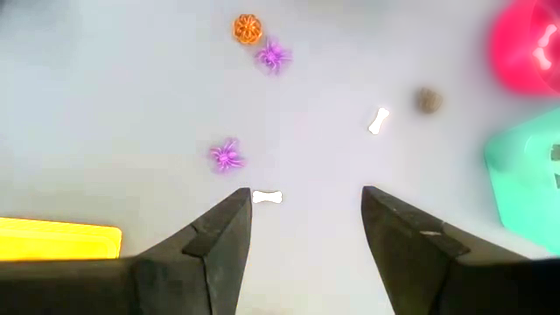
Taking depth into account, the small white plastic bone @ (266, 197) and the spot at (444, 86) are twenty-one centimetres apart.
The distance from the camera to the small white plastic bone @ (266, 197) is twenty-five centimetres.
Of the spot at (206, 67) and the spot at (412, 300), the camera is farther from the spot at (206, 67).
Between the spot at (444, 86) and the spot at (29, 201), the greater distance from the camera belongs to the spot at (444, 86).
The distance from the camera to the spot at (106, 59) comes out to twenty-two centimetres.
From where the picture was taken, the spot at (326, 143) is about twenty-six centimetres away.
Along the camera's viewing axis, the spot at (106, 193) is twenty-three centimetres out.
